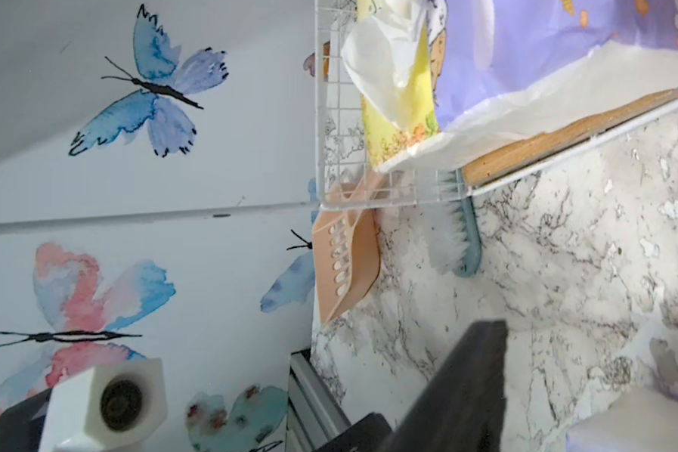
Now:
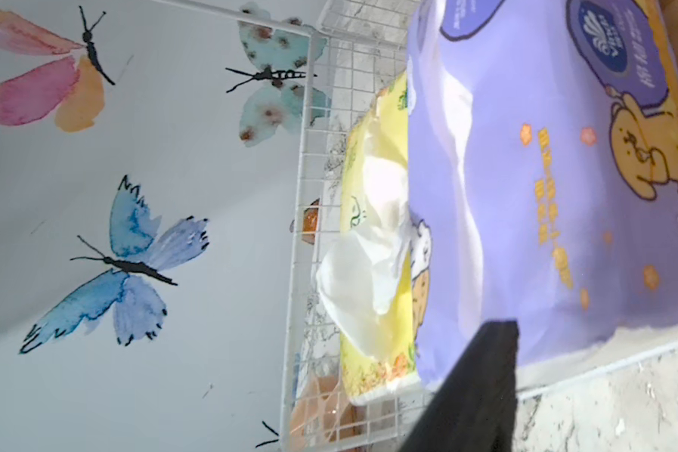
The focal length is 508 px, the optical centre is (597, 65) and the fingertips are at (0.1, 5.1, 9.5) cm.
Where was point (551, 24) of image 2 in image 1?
out of view
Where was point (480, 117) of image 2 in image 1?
out of view
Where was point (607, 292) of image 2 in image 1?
[603, 8]
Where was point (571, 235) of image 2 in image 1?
out of view
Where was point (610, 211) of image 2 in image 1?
out of view
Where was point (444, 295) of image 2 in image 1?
[460, 47]
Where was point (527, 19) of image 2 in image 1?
out of view
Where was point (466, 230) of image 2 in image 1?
out of view
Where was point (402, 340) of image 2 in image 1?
[420, 113]
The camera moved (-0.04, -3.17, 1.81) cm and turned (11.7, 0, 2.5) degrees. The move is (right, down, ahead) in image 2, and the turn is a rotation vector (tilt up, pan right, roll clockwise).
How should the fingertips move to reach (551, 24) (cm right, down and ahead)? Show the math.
Same point in image 1: out of view, so can't triangulate
Estimated depth ~ 13.2 cm
Right of the camera = (x - centre x) * depth / focal length = (551 - 597) * 13.2 / 508 = -1.2 cm
Down from the camera = (y - centre y) * depth / focal length = (24 - 65) * 13.2 / 508 = -1.1 cm
From the fingertips = (right, down, depth) - fingertips = (-1.2, -1.1, 13.2) - (0.1, 5.1, 9.5) = (-1.3, -6.2, 3.7) cm
Is that point where the fingertips would close? no
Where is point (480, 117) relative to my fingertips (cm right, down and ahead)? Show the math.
Same point in image 1: out of view, so can't triangulate
Estimated depth ~ 14.8 cm
Right of the camera = (x - centre x) * depth / focal length = (480 - 597) * 14.8 / 508 = -3.4 cm
Down from the camera = (y - centre y) * depth / focal length = (117 - 65) * 14.8 / 508 = 1.5 cm
From the fingertips = (right, down, depth) - fingertips = (-3.4, 1.5, 14.8) - (0.1, 5.1, 9.5) = (-3.5, -3.6, 5.3) cm
Is that point where the fingertips would close? no
